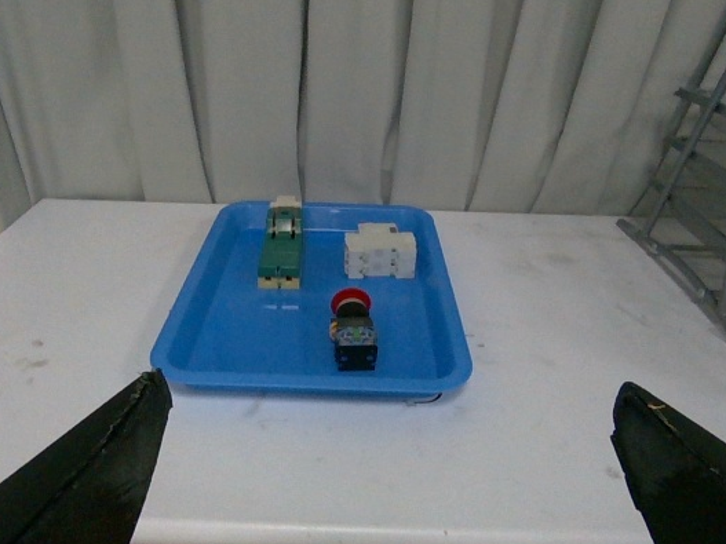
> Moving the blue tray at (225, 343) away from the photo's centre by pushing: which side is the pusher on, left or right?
right
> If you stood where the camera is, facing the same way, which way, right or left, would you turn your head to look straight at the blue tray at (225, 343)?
left
